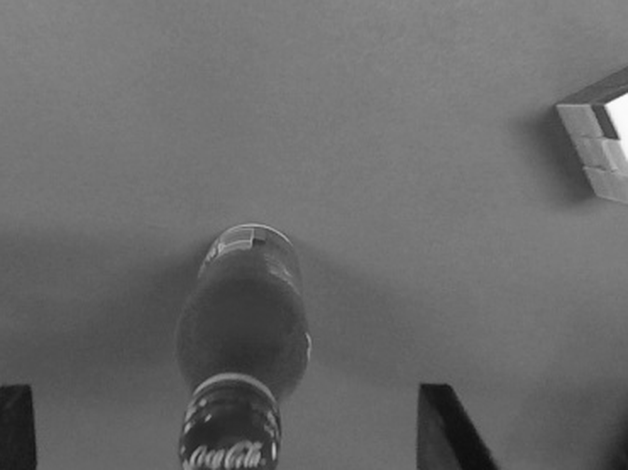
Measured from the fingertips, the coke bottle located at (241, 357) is 62 mm away.
